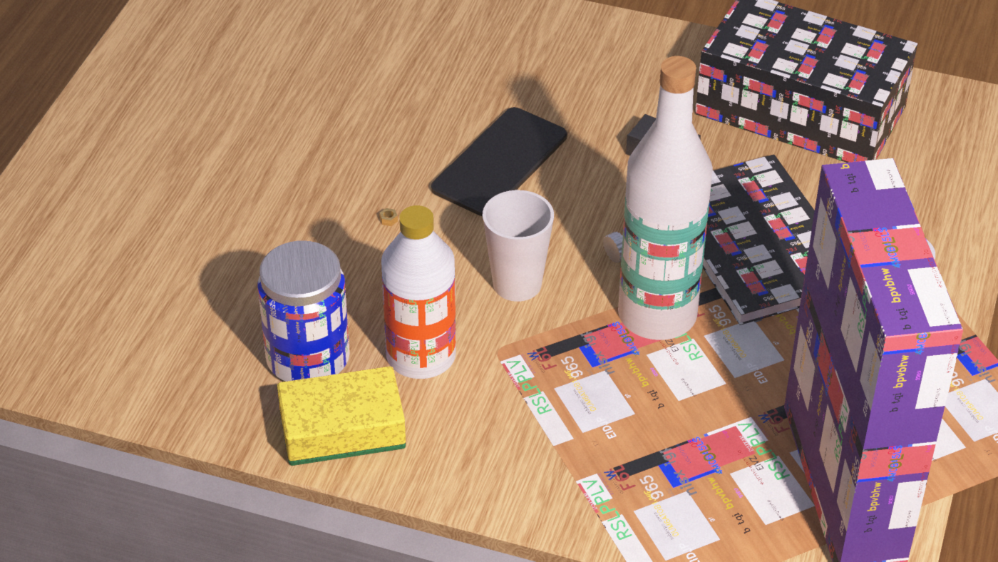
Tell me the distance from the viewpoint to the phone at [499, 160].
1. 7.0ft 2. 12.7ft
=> 1
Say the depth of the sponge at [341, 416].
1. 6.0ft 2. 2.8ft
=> 1
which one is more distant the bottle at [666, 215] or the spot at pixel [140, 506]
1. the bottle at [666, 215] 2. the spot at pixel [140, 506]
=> 1
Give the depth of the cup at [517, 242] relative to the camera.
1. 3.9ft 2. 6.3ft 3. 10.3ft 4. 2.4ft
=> 2
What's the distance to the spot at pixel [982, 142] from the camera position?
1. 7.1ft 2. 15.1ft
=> 1
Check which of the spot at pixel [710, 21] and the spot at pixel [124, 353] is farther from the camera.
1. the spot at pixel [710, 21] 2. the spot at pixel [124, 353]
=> 1
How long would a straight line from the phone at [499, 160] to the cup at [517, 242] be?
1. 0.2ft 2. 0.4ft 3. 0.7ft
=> 3
